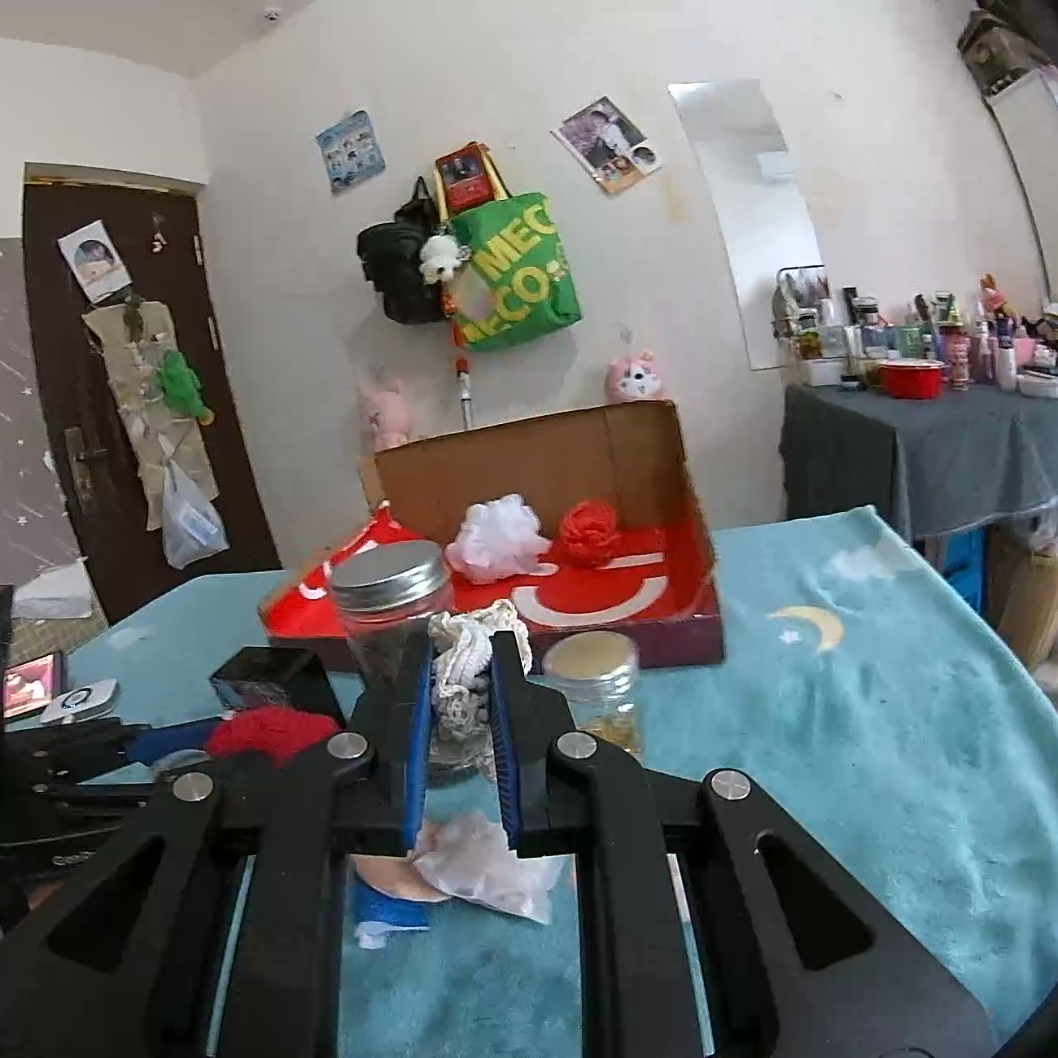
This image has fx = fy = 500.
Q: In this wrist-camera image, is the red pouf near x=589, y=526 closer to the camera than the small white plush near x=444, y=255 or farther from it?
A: closer
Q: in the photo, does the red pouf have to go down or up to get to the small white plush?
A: up
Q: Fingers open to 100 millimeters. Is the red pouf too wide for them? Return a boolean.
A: false
